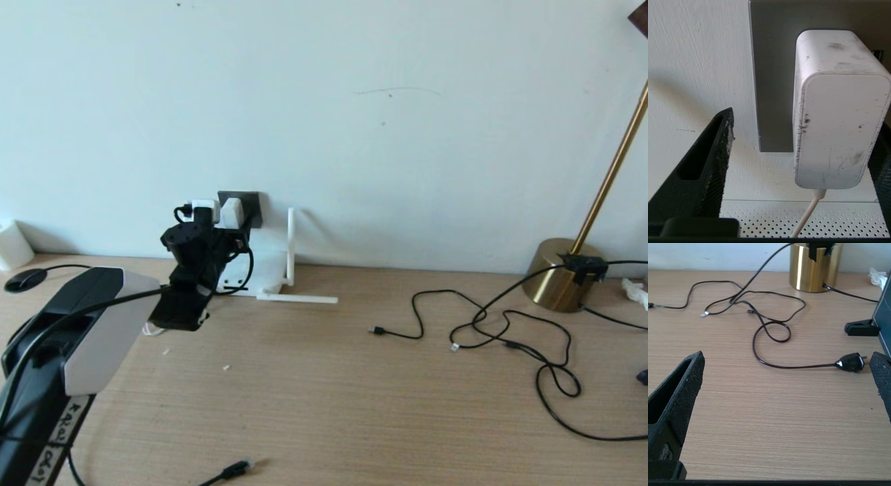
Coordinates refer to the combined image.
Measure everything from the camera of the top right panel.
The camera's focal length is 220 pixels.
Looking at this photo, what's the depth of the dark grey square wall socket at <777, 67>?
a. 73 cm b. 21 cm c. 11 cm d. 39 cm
c. 11 cm
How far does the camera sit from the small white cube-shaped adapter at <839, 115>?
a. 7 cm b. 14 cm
a. 7 cm
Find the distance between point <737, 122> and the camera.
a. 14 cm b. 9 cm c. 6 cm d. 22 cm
a. 14 cm
